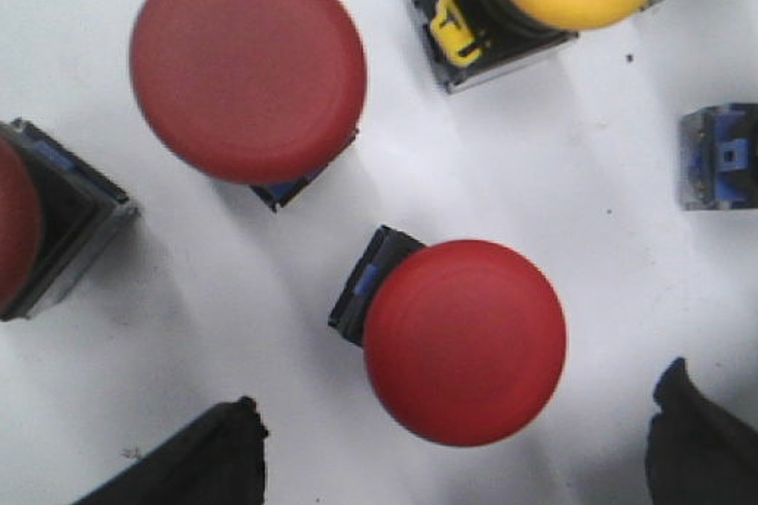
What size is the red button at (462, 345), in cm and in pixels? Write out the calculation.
Physical span ≈ 3.8 cm
Edge pixels: (393, 415), (538, 270)
Span in the image = √((538 − 393)² + (415 − 270)²) = 205 px
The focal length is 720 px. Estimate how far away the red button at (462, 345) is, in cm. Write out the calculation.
Depth = focal length × physical span / span in the image = 720 × 3.8 / 205 = 13.3 cm
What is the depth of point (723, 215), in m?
0.226
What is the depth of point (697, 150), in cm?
21.1
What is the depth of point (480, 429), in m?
0.132
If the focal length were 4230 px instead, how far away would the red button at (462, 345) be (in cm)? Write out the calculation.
Depth = focal length × physical span / span in the image = 4230 × 3.8 / 205 = 78.4 cm
